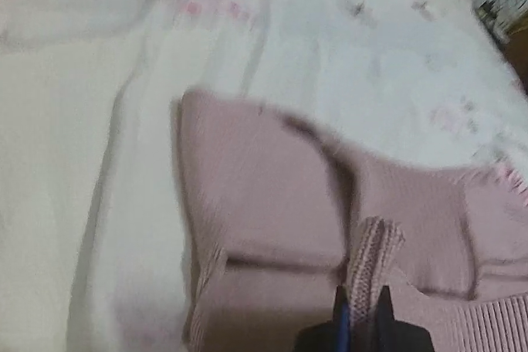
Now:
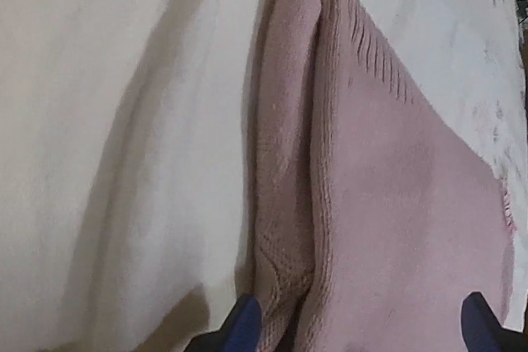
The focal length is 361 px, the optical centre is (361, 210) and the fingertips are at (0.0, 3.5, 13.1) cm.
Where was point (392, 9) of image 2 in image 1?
[296, 78]
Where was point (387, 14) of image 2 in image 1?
[291, 84]
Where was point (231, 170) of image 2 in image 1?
[169, 251]
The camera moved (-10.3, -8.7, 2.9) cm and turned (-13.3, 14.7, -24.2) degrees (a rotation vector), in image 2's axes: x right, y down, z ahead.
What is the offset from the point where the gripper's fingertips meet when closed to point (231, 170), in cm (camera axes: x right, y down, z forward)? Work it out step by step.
Same point in image 1: (169, 251)
Lens distortion: too large to triangulate
Depth ≈ 12.5 cm
Right of the camera ≈ -4.7 cm
Down from the camera ≈ -1.5 cm
Offset = (right, down, depth) − fingertips = (-4.7, -1.5, 12.5) − (0.0, 3.5, 13.1) = (-4.7, -5.0, -0.6) cm
Between the fingers? no
